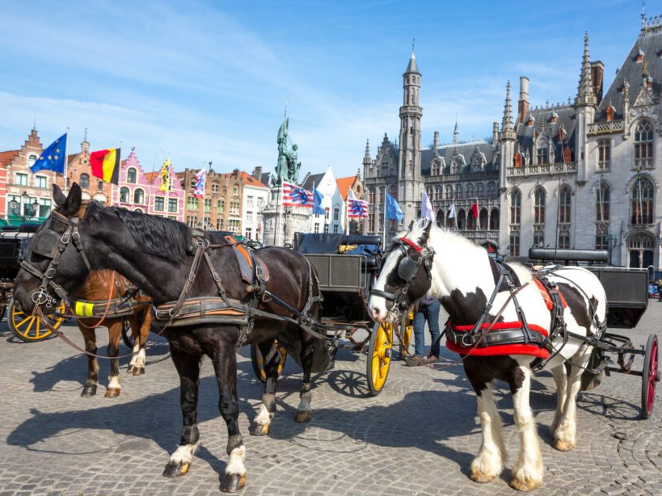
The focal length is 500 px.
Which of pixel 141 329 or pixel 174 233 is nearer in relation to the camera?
pixel 174 233

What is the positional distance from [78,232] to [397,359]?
6627mm

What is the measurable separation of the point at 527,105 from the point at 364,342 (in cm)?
5208

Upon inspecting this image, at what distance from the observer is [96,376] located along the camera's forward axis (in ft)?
21.6

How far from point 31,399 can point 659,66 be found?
5038 cm

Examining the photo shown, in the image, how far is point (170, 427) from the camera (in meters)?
5.26

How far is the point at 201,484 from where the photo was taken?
158 inches

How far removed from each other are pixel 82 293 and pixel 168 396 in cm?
164

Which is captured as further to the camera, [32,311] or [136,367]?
[136,367]

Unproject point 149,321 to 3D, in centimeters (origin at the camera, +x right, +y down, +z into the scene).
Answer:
(-275, 111, 771)

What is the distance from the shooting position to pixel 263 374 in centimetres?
659

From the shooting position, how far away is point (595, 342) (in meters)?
4.91

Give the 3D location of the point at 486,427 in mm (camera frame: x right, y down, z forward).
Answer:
(1295, 1499, 4176)

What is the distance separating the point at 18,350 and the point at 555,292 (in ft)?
29.7

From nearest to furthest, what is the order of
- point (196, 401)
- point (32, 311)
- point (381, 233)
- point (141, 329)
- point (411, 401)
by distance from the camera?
point (32, 311) < point (196, 401) < point (411, 401) < point (141, 329) < point (381, 233)

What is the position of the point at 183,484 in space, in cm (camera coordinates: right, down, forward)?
(-117, 187, 403)

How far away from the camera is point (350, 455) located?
15.1ft

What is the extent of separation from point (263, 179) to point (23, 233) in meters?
58.1

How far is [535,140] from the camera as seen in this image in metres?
46.8

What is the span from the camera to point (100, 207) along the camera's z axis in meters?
3.90

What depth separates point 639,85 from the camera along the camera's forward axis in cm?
4148

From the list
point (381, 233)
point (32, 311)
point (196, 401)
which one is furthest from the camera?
point (381, 233)

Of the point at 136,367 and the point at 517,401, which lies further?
the point at 136,367
